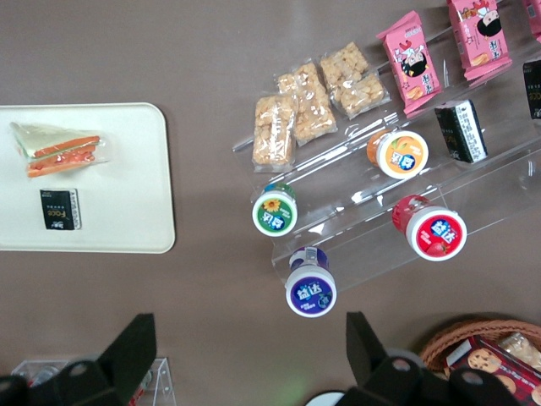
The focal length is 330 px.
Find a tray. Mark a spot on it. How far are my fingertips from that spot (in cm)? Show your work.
Where the fingertips would meet: at (253, 315), depth: about 15.5 cm
Tray: at (124, 192), depth: about 58.5 cm
Forward = object depth - fingertip depth = 58.5 - 15.5 = 43.0 cm
Right of the fingertips: about -26.0 cm
Down from the fingertips: about -7.3 cm
Distance = sqrt(forward^2 + right^2 + down^2) = sqrt(43.0^2 + (-26.0)^2 + (-7.3)^2) = 50.8 cm
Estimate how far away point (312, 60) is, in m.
0.51
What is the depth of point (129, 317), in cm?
64.5
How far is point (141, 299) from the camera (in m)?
0.63
